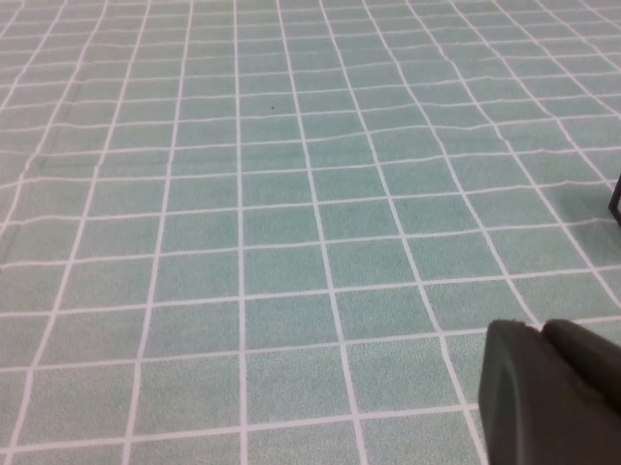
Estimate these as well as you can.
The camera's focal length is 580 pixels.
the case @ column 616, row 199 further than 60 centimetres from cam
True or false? False
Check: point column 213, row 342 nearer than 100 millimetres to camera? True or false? False
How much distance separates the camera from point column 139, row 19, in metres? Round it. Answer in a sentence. The estimated depth of point column 139, row 19 from the camera is 0.62 metres.
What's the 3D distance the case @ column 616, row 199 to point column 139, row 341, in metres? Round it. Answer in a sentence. The direct distance between the case @ column 616, row 199 and point column 139, row 341 works out to 0.28 metres.
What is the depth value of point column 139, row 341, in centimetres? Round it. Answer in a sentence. Along the camera's viewing axis, point column 139, row 341 is 28 centimetres out.
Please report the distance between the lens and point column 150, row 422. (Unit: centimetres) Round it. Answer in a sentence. From where the picture was taken, point column 150, row 422 is about 25 centimetres away.
